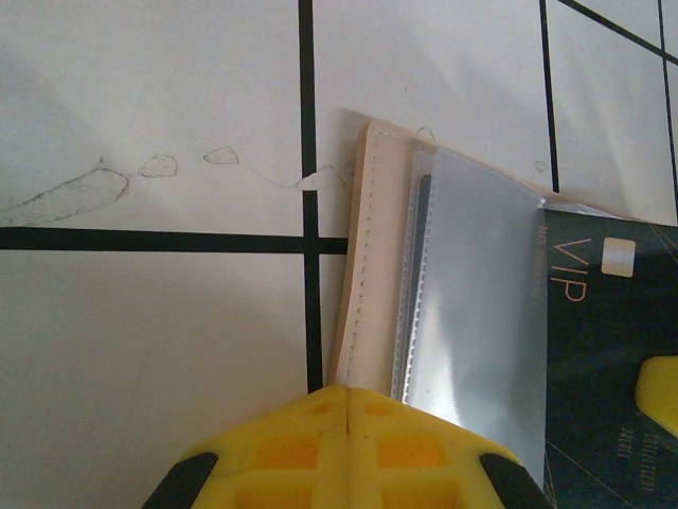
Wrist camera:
[request] Which way is the dark card at (605, 350), left or right of the gripper jaws?
[reply] right
[request] how much further forward from the fingertips to the dark card at (605, 350)
[cm] Just the number.
[reply] 2.4
